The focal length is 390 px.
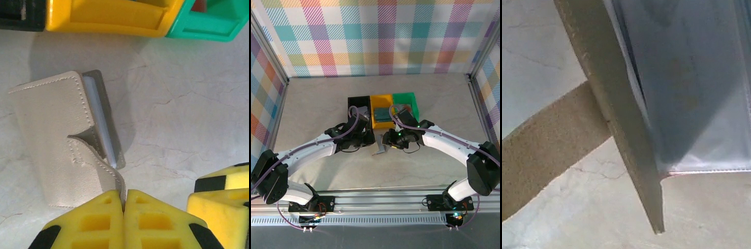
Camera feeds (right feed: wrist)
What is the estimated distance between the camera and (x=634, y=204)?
23.9cm

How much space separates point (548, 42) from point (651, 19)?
0.333ft

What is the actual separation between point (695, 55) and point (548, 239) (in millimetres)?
211

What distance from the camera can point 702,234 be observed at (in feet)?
0.687

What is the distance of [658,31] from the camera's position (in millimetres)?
172

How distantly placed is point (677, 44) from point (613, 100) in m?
0.045

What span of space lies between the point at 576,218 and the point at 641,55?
0.148m

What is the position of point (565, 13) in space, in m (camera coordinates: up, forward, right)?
(0.037, 0.135, -0.020)

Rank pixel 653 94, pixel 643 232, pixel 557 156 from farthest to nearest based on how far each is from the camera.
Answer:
pixel 643 232 → pixel 653 94 → pixel 557 156

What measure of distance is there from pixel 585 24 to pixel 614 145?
0.347ft

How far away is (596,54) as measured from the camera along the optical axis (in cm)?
14.7

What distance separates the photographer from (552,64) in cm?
25.7

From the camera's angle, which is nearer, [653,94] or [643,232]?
[653,94]

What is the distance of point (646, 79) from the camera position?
0.181 m

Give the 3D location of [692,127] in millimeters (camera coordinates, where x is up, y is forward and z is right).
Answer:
(-1, 173, 30)

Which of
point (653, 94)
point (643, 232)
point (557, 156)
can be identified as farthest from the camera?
point (643, 232)

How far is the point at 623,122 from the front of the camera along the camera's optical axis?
5.81 inches

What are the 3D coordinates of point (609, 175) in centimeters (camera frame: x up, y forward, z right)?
(-3.2, 24.7, -1.0)

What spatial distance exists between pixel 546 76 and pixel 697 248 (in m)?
0.146

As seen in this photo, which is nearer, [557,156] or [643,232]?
[557,156]

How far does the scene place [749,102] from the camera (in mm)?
157

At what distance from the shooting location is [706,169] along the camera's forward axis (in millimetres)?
177
